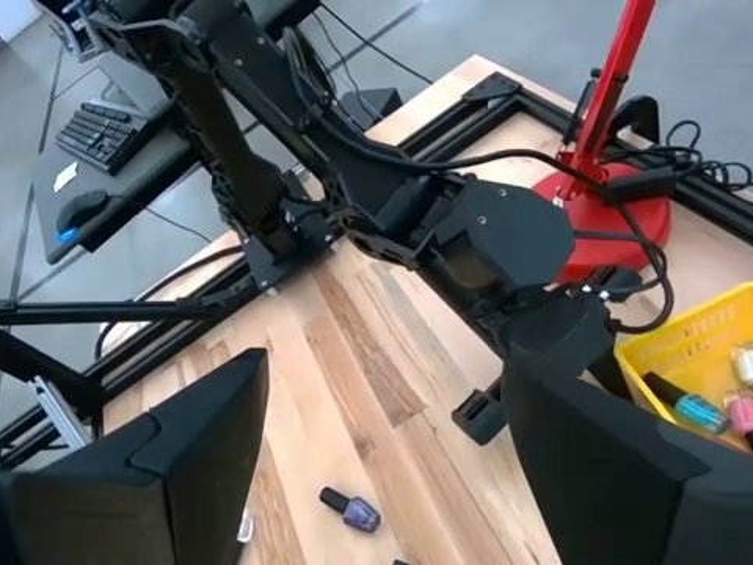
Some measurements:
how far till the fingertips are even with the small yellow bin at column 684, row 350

about 10.4 inches

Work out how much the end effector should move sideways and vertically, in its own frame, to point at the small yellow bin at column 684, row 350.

10.4 inches to the right / 5.3 inches down

